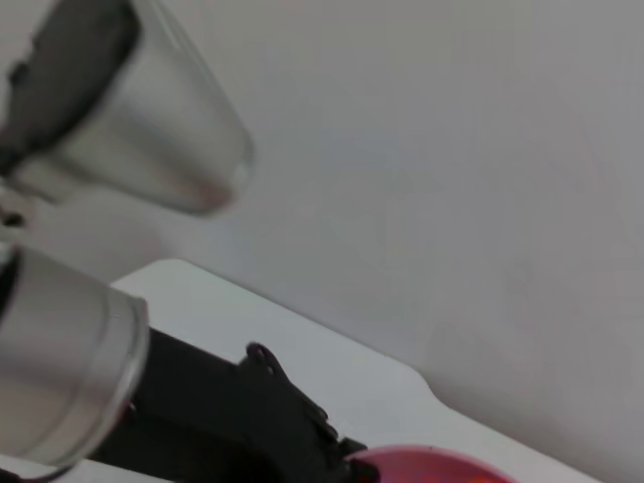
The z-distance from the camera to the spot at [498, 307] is 46.7 cm.
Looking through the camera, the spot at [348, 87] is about 47.9 cm away.
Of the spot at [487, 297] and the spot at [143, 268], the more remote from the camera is the spot at [143, 268].
